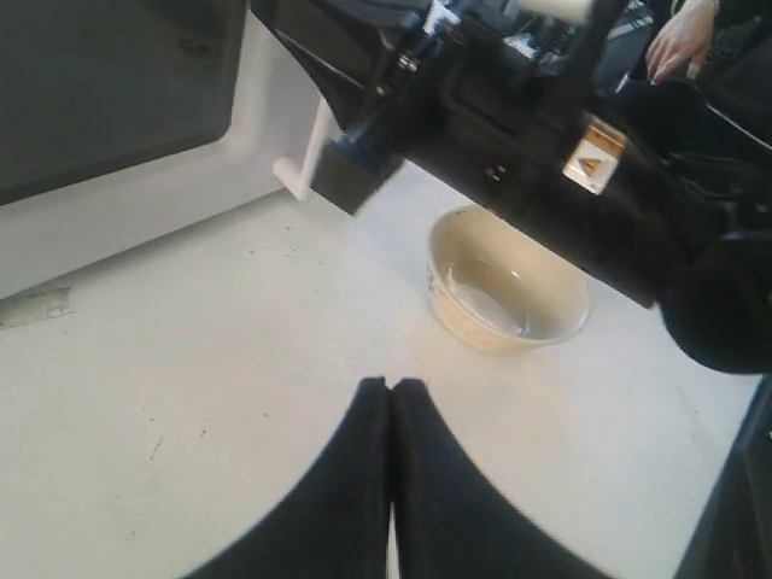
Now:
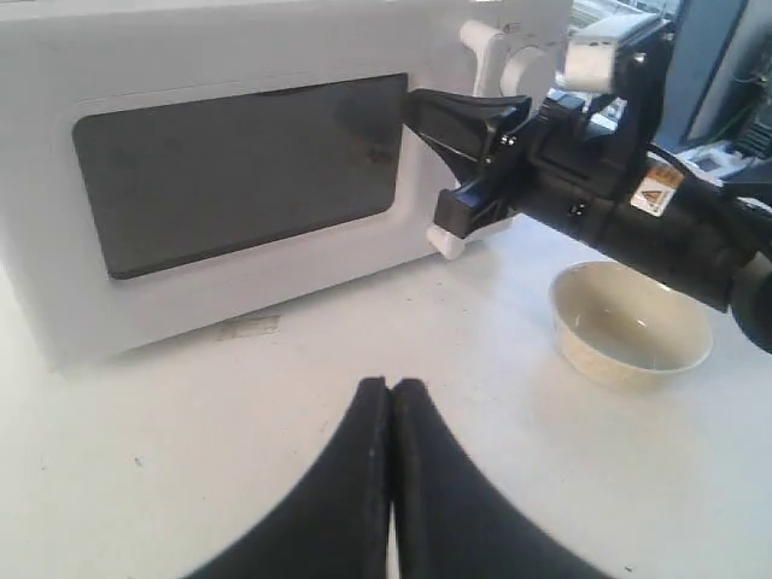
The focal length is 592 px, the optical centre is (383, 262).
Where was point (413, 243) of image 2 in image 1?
[257, 180]
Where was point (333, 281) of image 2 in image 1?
[150, 235]
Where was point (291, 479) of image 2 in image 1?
[111, 539]
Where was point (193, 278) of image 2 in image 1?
out of view
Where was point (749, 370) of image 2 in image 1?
[607, 316]
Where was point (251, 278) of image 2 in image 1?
[22, 243]
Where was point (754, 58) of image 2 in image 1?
out of view
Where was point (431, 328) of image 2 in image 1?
[284, 291]
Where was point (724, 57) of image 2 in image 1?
out of view
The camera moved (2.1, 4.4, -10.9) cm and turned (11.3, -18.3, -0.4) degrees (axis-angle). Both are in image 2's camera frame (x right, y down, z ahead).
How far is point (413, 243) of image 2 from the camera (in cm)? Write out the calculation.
Same point in image 1: (257, 180)
Lens distortion: small
Corrected for the turn = (257, 180) rotated by (-11.3, 18.3, 0.4) degrees = (449, 298)
Shift in y = 298 − 243 = 55 px
Pixels from centre = 298 − 262 = 36 px
Depth = (focal length × move down − pixels from centre × move ahead) ÷ shift = (592 × 4.4 − 36 × (-10.9)) ÷ 55 = (2604.8 − (-392.4)) ÷ 55 = 2997.2 ÷ 55 = 54.5 cm
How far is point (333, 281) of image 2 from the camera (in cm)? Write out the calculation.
Same point in image 1: (150, 235)
Lens distortion: small
Corrected for the turn = (150, 235) rotated by (-11.3, 18.3, 0.4) degrees = (349, 350)
Shift in y = 350 − 281 = 69 px
Pixels from centre = 350 − 262 = 88 px
Depth = (focal length × move down − pixels from centre × move ahead) ÷ shift = (592 × 4.4 − 88 × (-10.9)) ÷ 69 = (2604.8 − (-959.2)) ÷ 69 = 3564 ÷ 69 = 51.7 cm
